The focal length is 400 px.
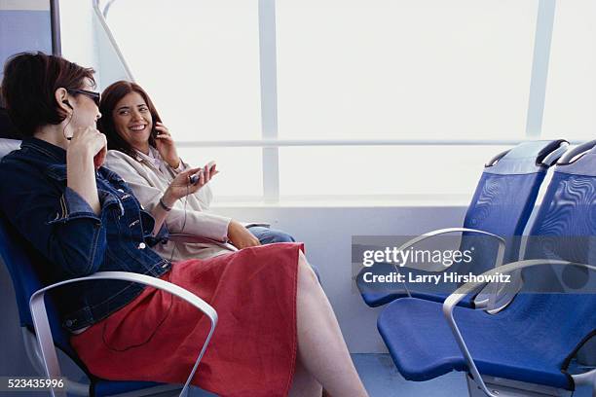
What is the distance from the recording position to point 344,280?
86.7 inches

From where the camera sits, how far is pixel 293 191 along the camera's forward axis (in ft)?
8.13

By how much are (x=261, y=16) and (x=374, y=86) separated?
2.53 ft

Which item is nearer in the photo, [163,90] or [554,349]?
[554,349]

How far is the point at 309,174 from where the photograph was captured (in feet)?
8.10

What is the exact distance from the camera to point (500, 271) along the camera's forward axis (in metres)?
1.16

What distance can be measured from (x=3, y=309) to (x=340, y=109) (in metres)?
1.92

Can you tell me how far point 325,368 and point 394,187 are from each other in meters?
1.59

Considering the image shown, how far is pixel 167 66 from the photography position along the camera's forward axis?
2447mm

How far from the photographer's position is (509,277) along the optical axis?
1518 millimetres

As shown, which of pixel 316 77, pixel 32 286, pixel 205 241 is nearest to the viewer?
pixel 32 286

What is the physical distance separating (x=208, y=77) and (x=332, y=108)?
776 millimetres

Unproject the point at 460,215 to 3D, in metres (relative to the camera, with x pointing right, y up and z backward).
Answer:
(0.87, -0.09, -2.16)

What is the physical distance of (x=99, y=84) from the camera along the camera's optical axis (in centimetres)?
226

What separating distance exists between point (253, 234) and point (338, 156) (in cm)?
89

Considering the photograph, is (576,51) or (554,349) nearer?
(554,349)

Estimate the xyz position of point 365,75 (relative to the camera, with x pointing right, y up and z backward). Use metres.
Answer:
(0.41, 0.74, -2.42)

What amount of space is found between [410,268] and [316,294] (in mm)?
865

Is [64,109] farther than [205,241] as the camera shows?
No

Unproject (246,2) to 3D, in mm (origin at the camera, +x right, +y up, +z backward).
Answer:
(-293, 1126, -2320)

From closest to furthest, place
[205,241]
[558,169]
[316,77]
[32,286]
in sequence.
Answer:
[32,286] → [558,169] → [205,241] → [316,77]

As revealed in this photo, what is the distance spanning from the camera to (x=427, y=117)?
2506mm

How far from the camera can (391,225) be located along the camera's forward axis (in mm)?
2184
